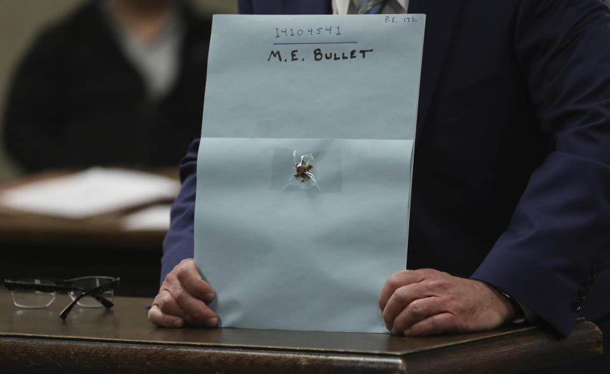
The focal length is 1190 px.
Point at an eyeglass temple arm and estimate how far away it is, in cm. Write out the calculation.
Location: (93, 294)
Edge pixels: (59, 313), (118, 283)
Size in pixels = √((118 − 59)² + (313 − 283)²) = 66 px
True size ≈ 8.1 cm
Depth = focal length × true size ÷ size in pixels = 1190 × 8.1 ÷ 66 = 146.0 cm
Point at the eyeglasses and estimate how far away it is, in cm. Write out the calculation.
Location: (72, 287)
Edge pixels: (11, 292), (114, 290)
Size in pixels = √((114 − 11)² + (292 − 290)²) = 103 px
True size ≈ 13.0 cm
Depth = focal length × true size ÷ size in pixels = 1190 × 13.0 ÷ 103 = 150.2 cm
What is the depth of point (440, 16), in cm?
146.8
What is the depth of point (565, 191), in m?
1.328
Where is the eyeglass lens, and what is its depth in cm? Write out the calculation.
Location: (33, 295)
Edge pixels: (13, 297), (54, 294)
Size in pixels = √((54 − 13)² + (297 − 294)²) = 41 px
True size ≈ 5.4 cm
Depth = focal length × true size ÷ size in pixels = 1190 × 5.4 ÷ 41 = 156.7 cm
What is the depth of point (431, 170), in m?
1.470
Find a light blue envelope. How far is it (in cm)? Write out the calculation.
Location: (342, 180)
Edge pixels: (286, 327), (326, 17)
Size in pixels = √((326 − 286)² + (327 − 17)²) = 313 px
True size ≈ 33.5 cm
Depth = focal length × true size ÷ size in pixels = 1190 × 33.5 ÷ 313 = 127.4 cm
